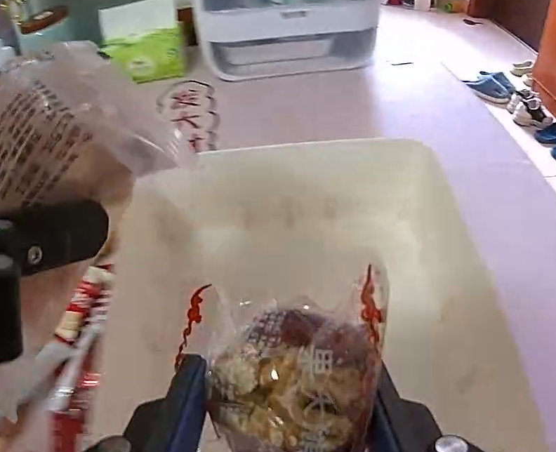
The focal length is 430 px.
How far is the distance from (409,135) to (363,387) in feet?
1.458

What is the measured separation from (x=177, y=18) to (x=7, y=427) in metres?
0.604

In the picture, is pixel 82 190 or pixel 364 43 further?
pixel 364 43

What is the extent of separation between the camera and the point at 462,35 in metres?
2.440

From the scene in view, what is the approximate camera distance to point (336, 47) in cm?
57.6

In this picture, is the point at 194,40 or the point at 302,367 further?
the point at 194,40

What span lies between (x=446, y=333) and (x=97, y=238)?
0.266 metres

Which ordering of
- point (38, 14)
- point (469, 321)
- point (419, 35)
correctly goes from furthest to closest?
point (419, 35), point (38, 14), point (469, 321)

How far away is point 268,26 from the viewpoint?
51.4 cm

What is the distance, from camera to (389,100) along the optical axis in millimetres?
541

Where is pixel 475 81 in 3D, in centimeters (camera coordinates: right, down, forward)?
(100.6, -75.6, 195.0)

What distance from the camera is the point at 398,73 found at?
59.4 cm

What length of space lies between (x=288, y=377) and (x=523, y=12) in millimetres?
3190

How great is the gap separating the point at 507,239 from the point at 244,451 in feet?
1.197

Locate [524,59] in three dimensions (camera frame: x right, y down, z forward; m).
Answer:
(1.537, -1.071, 2.230)

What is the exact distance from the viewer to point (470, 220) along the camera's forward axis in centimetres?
39.3

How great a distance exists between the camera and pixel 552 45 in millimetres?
1648

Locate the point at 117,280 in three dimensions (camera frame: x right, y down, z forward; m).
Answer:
(-0.105, 0.035, 0.267)

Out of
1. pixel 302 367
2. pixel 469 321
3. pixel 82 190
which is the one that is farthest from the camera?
pixel 469 321

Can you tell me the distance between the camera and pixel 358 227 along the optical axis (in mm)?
387

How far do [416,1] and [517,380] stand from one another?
3.206 m

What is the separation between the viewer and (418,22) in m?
2.560

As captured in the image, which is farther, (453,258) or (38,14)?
(38,14)
